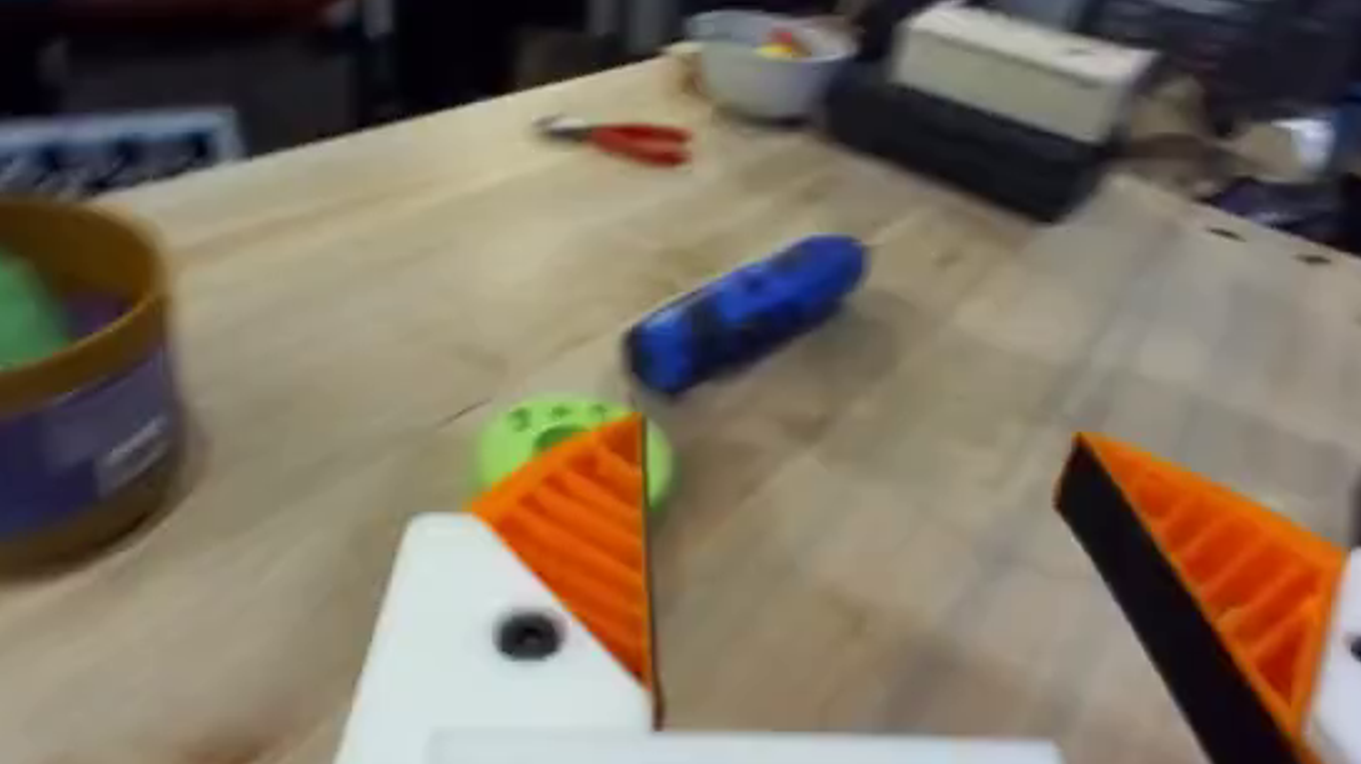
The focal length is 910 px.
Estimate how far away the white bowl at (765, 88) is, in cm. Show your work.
True size ~ 12.3 cm
Edge pixels: (699, 53), (831, 79)
Apparent size = sqrt((831 - 699)**2 + (79 - 53)**2) = 135 px
Distance from the camera = focal length * true size / apparent size = 910 * 12.3 / 135 = 82.9 cm
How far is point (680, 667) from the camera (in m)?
0.349
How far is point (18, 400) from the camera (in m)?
0.292
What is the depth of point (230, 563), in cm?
35.9
